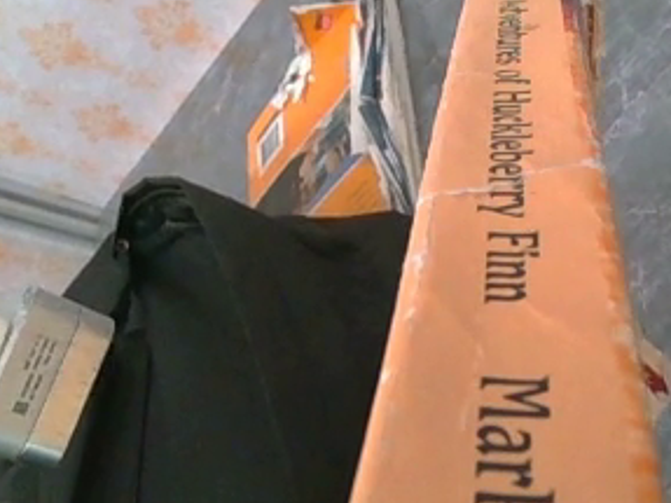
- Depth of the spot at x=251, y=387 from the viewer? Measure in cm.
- 39.9 cm
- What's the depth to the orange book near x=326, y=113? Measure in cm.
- 53.3 cm
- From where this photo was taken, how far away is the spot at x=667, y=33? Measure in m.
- 0.329 m
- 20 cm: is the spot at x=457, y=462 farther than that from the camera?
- no
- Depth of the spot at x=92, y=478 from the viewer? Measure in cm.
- 43.3 cm
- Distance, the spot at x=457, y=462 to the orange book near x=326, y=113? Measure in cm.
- 48.0 cm
